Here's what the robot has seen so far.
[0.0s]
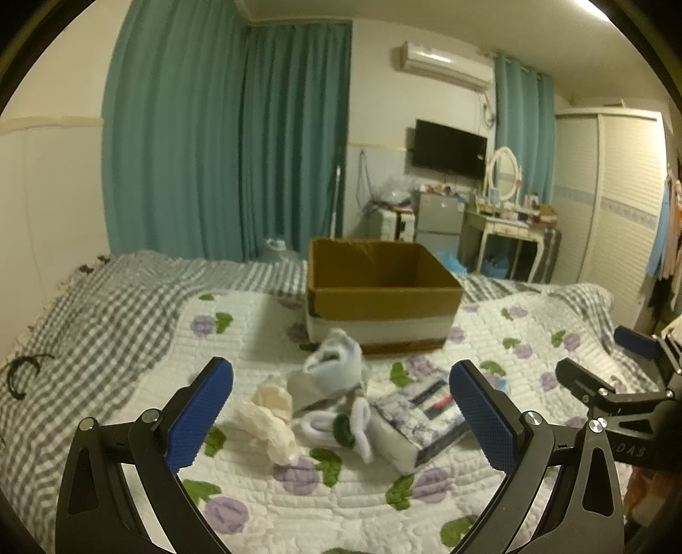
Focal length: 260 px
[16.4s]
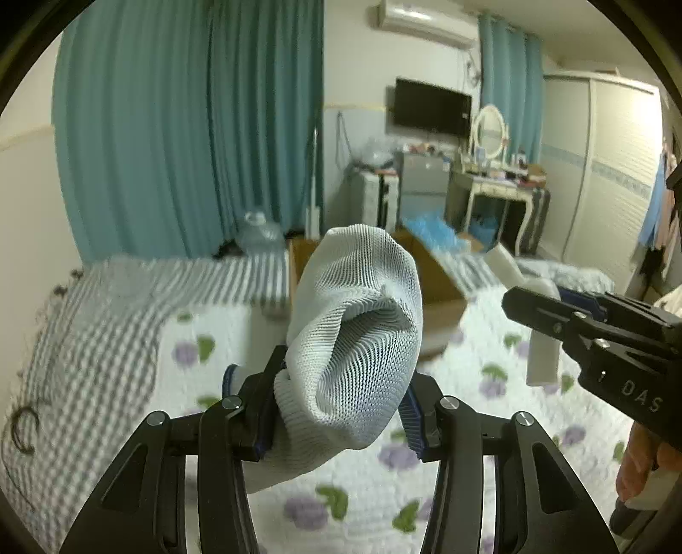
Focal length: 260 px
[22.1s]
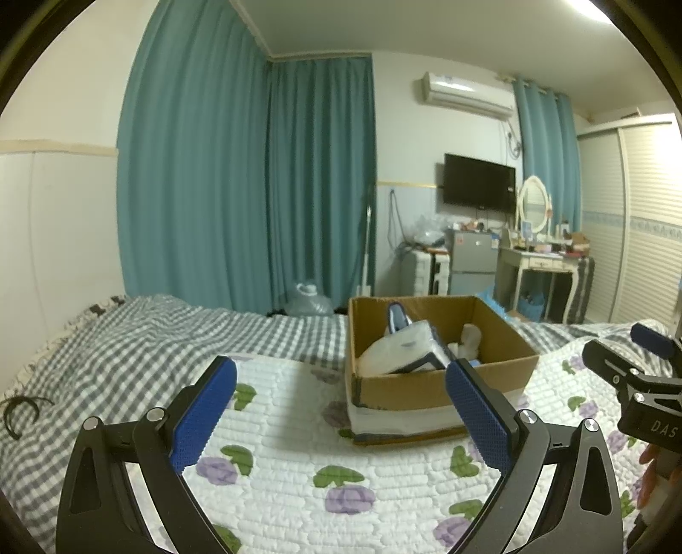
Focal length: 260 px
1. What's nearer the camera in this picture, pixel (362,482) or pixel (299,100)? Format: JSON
{"answer": "pixel (362,482)"}
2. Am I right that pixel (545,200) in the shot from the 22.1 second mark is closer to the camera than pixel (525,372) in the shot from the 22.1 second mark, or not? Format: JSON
{"answer": false}
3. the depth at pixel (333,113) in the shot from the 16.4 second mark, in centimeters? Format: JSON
{"answer_cm": 169.7}
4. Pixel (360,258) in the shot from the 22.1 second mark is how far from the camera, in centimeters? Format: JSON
{"answer_cm": 211.8}
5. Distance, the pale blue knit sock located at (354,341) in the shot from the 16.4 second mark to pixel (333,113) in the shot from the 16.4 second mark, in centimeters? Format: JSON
{"answer_cm": 209.8}
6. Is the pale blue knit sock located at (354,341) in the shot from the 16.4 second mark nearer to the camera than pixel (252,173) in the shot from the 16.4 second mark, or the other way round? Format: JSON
{"answer": "pale blue knit sock located at (354,341) in the shot from the 16.4 second mark"}
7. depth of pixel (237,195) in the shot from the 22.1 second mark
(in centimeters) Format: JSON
{"answer_cm": 145.2}
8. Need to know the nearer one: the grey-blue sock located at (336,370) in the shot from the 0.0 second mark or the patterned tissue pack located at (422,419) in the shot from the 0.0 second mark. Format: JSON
{"answer": "patterned tissue pack"}
